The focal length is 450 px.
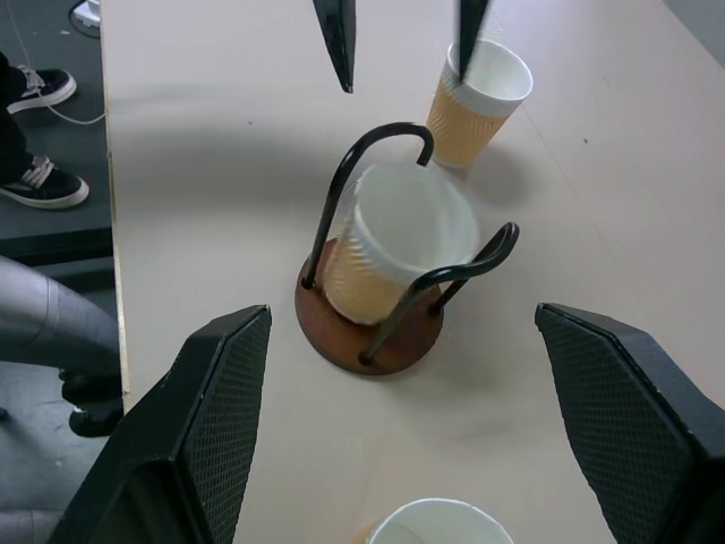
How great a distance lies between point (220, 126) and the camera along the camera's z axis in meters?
0.369

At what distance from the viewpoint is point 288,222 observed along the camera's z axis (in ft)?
1.109

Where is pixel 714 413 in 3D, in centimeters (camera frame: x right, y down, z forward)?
(5.1, 2.0, 6.3)

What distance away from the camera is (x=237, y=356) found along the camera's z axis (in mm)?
80

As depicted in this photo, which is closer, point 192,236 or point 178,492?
point 178,492

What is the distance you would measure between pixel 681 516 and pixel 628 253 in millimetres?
403

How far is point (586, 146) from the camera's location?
18.28 inches

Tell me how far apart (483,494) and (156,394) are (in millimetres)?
263

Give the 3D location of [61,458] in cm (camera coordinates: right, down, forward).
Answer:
(-58.7, 37.2, 89.0)

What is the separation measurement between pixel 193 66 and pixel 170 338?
10.01 inches

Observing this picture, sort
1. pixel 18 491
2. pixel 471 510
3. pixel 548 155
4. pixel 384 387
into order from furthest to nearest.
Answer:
1. pixel 18 491
2. pixel 548 155
3. pixel 384 387
4. pixel 471 510

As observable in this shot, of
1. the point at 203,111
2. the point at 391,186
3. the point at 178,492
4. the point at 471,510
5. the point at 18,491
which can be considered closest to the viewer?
the point at 178,492

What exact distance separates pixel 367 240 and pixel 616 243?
0.298 m

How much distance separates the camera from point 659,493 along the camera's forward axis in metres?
0.064

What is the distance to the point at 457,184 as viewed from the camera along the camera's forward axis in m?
0.396

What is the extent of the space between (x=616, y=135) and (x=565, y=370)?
494 mm

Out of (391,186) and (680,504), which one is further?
(391,186)

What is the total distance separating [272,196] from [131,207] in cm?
10.0

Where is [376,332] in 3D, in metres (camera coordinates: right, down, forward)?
(0.015, 0.040, 0.301)

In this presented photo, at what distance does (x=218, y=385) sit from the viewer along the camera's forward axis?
0.070 metres

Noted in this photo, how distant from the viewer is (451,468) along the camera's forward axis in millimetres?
278

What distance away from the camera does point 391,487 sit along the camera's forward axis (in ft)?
0.872

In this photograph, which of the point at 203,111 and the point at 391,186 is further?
the point at 203,111
